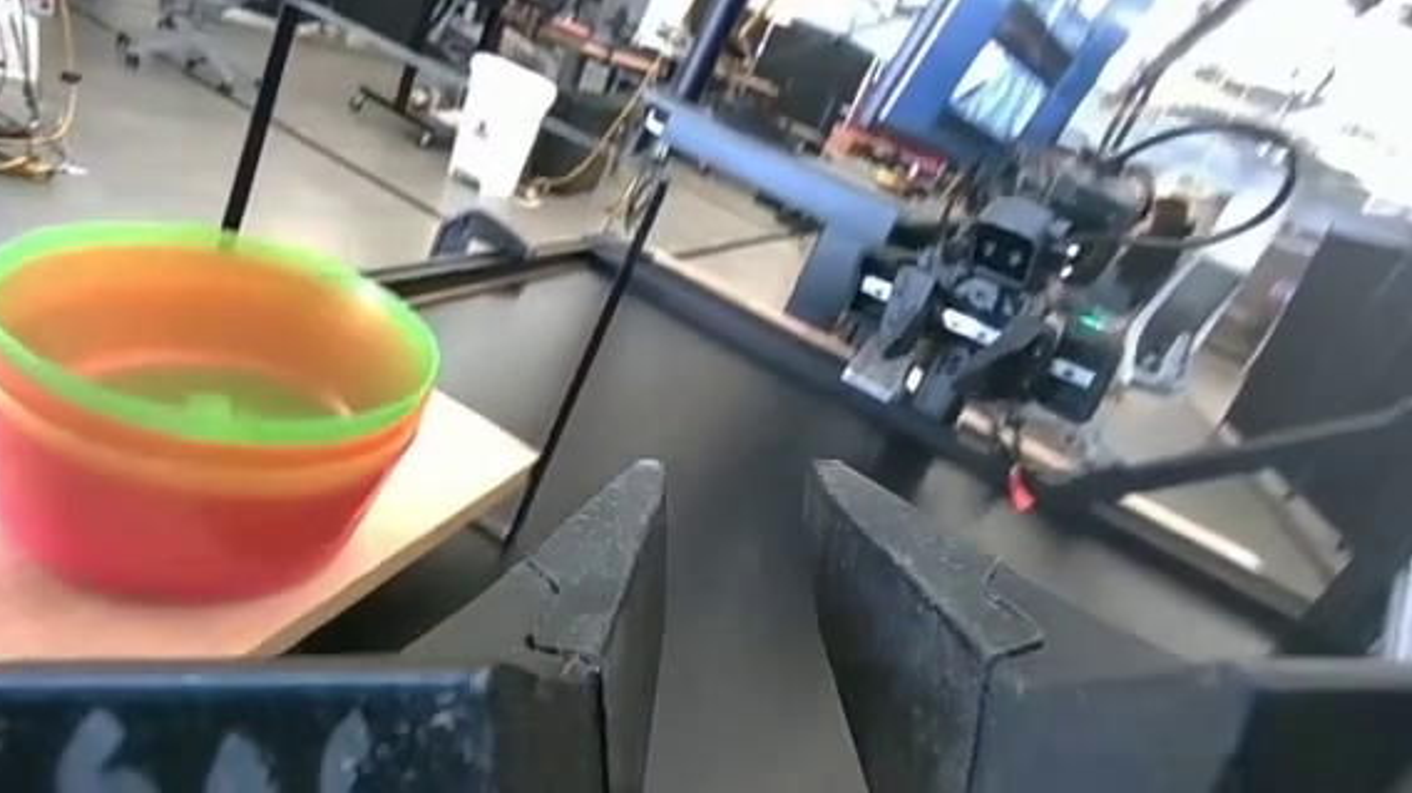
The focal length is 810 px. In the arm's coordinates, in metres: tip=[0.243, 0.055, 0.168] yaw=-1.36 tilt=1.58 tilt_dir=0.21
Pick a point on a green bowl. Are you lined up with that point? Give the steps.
Green bowl: at (224, 428)
Going straight down, the gripper lands: below the image
Error right in the image ~ -0.095 m
Error up in the image ~ 0.073 m
Image right, in the arm's axes = (cos(yaw), sin(yaw)) = (cos(-1.36), sin(-1.36)) = (0.209, -0.978)
Image up, in the arm's axes = (-sin(yaw), cos(yaw)) = (0.978, 0.209)
Move = error right * image right + error up * image up = -0.095 * (0.209, -0.978) + 0.073 * (0.978, 0.209) = (0.052, 0.108) m
New position = tip + move = (0.243, 0.055) + (0.052, 0.108) = (0.295, 0.163) m
Length of the move = sqrt(0.052**2 + 0.108**2) = 0.120 m
Lined up (within 0.02 m)? 0.120 >= 0.02, so no
